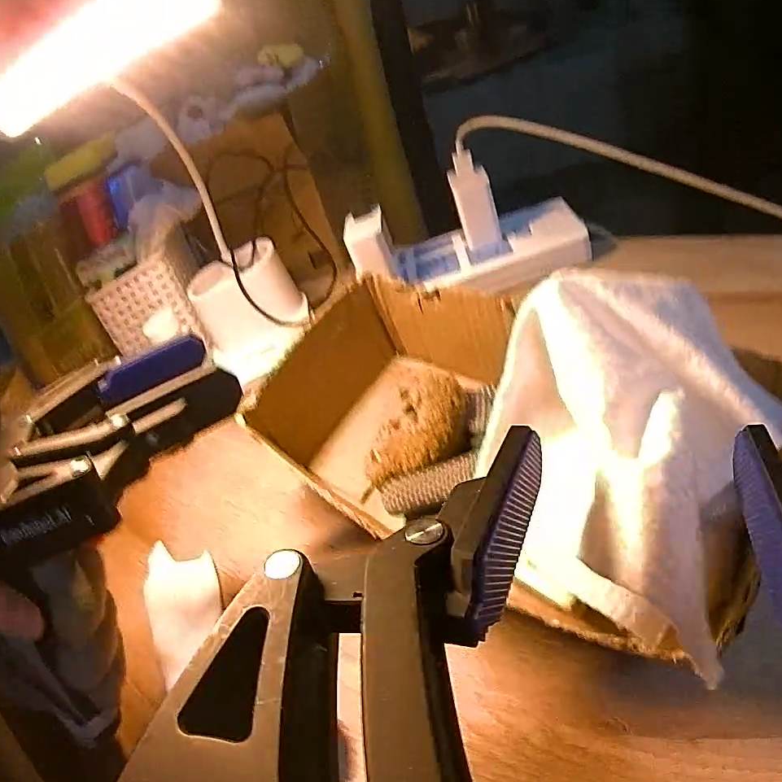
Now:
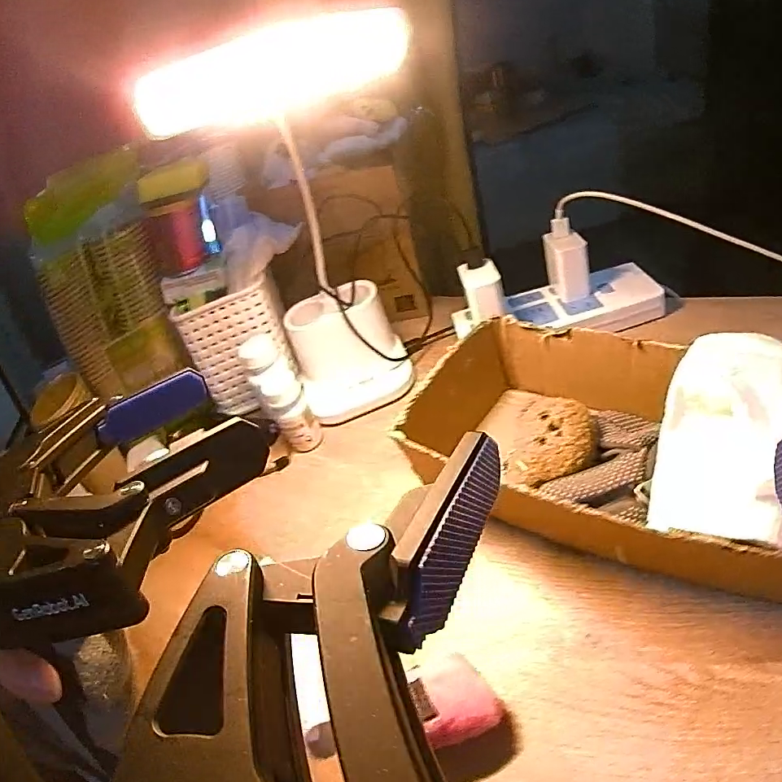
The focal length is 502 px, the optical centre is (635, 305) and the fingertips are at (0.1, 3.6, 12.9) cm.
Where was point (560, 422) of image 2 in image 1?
[418, 403]
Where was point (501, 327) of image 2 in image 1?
[375, 287]
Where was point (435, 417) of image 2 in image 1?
[295, 397]
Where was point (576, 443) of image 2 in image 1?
[431, 429]
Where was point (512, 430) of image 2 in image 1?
[383, 409]
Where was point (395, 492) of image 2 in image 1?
[276, 479]
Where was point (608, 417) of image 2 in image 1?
[487, 393]
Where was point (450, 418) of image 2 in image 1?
[315, 397]
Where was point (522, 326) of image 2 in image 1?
[394, 285]
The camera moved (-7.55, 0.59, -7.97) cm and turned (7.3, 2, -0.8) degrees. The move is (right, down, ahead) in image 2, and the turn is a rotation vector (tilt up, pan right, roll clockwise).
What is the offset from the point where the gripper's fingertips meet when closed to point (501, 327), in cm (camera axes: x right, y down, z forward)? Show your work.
Match in image 1: (375, 287)
Lens distortion: too large to triangulate
Depth ≈ 36.0 cm
Right of the camera ≈ -9.9 cm
Down from the camera ≈ 1.6 cm
From the fingertips = (right, down, depth) − fingertips = (-9.9, 1.6, 36.0) − (0.1, 3.6, 12.9) = (-10.0, -2.0, 23.1) cm
Between the fingers? no
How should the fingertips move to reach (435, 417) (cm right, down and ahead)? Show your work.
Match in image 1: (295, 397)
Lens distortion: too large to triangulate
Depth ≈ 30.8 cm
Right of the camera ≈ -13.3 cm
Down from the camera ≈ 7.5 cm
From the fingertips = (right, down, depth) − fingertips = (-13.3, 7.5, 30.8) − (0.1, 3.6, 12.9) = (-13.4, 3.9, 17.9) cm
Between the fingers? no
